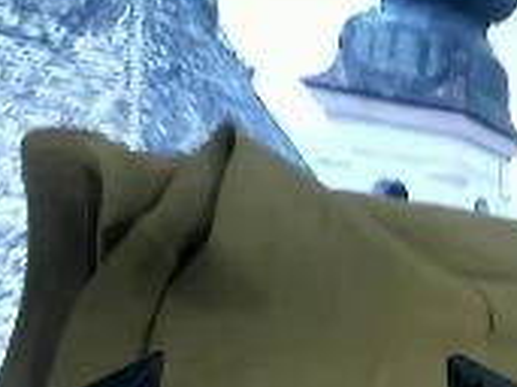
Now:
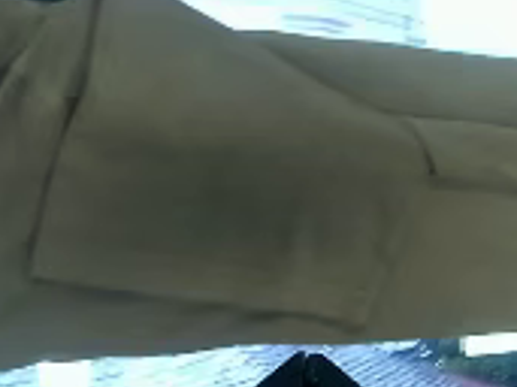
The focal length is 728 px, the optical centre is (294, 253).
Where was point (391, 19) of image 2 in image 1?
[456, 182]
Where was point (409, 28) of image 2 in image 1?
[470, 191]
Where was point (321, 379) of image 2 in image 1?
on the gripper
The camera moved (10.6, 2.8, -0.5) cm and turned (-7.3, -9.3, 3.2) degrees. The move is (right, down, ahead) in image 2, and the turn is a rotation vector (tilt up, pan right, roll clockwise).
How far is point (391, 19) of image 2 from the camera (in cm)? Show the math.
Match in image 1: (456, 182)
Lens distortion: small
Corrected for the turn = (456, 182) rotated by (7.3, 9.3, -3.2) degrees = (584, 67)
Disparity in x = 584 - 391 = 193 px
Pixels from centre = 584 - 294 = 290 px
Depth = (focal length × move right - pixels from centre × move ahead) / disparity = (728 × 10.6 - 290 × (-0.5)) / 193 = (7716.8 - (-145)) / 193 = 7861.8 / 193 = 40.7 cm
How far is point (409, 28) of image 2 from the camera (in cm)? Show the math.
Match in image 1: (470, 191)
Lens distortion: small
Corrected for the turn = (470, 191) rotated by (7.3, 9.3, -3.2) degrees = (600, 76)
Disparity in x = 600 - 409 = 191 px
Pixels from centre = 600 - 294 = 306 px
Depth = (focal length × move right - pixels from centre × move ahead) / disparity = (728 × 10.6 - 306 × (-0.5)) / 191 = (7716.8 - (-153)) / 191 = 7869.8 / 191 = 41.2 cm
